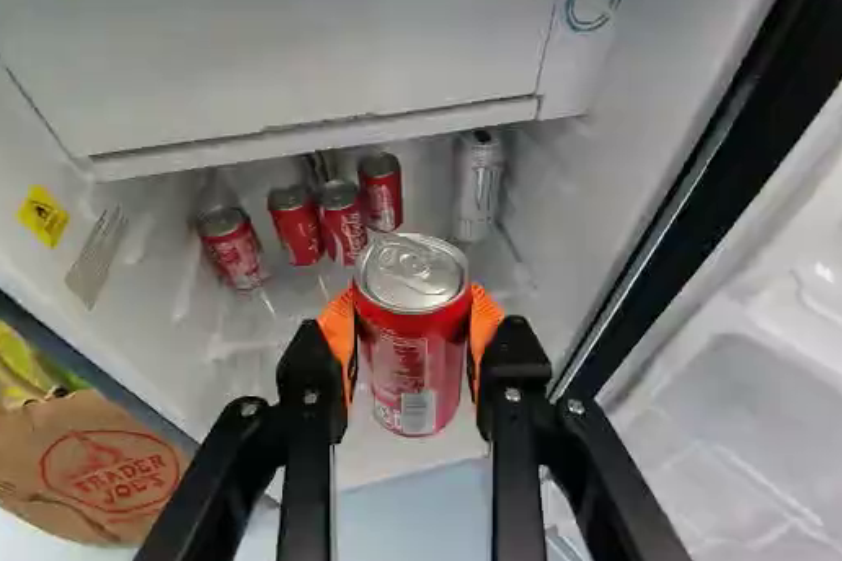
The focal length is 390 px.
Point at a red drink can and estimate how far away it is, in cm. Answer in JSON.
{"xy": [292, 207], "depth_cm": 45.5}
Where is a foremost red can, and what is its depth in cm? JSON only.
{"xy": [413, 297], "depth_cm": 16.9}
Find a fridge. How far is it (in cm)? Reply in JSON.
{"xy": [678, 31], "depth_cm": 22.6}
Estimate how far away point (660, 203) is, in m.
0.28
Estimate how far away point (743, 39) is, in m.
0.20
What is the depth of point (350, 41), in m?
0.23
